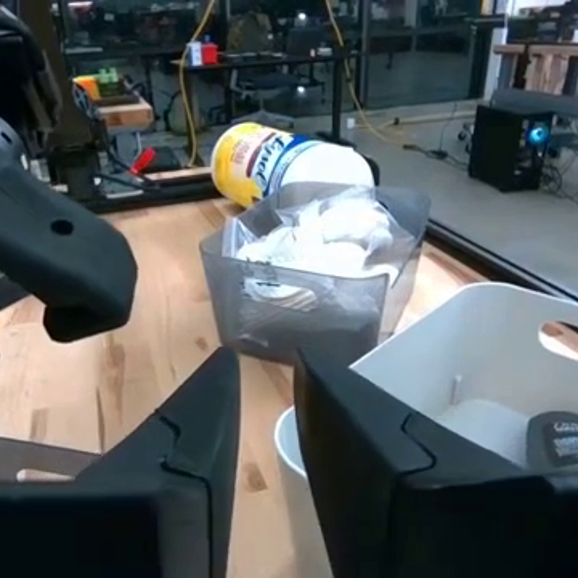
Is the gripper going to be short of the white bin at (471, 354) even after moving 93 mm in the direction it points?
Yes.
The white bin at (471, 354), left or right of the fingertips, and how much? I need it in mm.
Right 139 mm.
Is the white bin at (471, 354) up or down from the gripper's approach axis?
Down.
